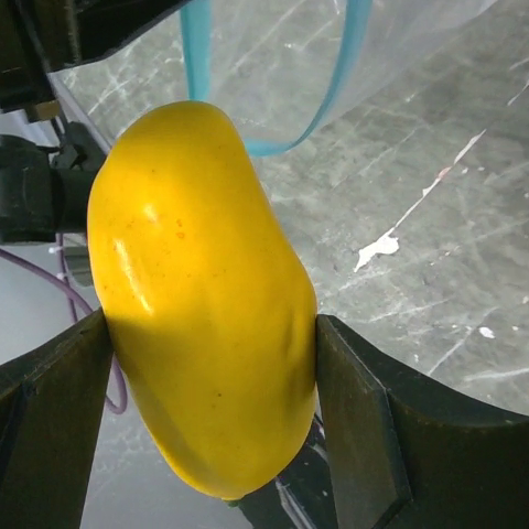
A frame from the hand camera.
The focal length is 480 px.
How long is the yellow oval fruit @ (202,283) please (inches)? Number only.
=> 4.3
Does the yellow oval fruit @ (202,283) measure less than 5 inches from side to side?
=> Yes
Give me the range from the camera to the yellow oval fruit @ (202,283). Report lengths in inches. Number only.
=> 4.9
